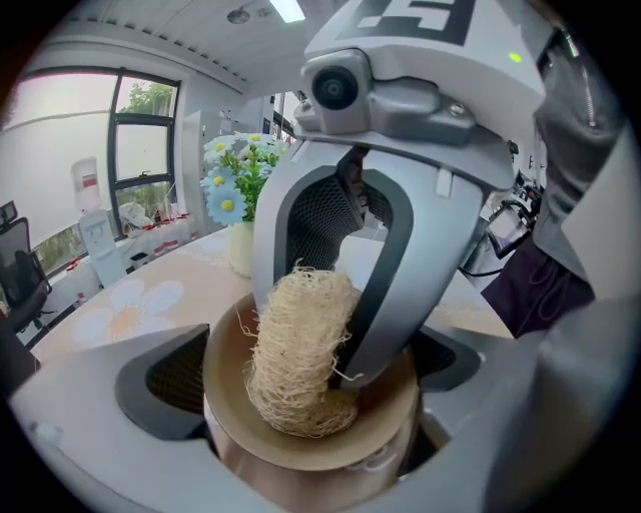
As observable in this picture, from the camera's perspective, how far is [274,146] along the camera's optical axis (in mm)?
153

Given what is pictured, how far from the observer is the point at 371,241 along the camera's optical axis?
0.38 metres

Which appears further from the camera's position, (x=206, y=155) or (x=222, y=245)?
(x=222, y=245)

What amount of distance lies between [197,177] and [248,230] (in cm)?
216.3

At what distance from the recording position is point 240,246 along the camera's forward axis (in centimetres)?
18.4

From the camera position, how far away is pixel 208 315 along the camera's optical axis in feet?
0.45

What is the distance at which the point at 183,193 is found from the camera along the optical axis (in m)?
1.68

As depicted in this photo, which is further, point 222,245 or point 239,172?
point 222,245

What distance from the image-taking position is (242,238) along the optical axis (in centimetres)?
18.0

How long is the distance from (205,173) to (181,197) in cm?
59.9

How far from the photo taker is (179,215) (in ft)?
5.58

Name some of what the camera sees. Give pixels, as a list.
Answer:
- smooth tan bowl (388,405)

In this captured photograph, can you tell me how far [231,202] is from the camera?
12.6 centimetres

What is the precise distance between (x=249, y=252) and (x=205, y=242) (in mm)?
196

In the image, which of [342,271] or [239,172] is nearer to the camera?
[239,172]

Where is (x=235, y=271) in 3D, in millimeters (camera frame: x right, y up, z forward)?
(-117, -26, 207)

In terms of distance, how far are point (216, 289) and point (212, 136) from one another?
2.39m

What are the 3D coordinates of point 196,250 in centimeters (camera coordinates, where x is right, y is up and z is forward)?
(-23.8, 0.5, 25.8)
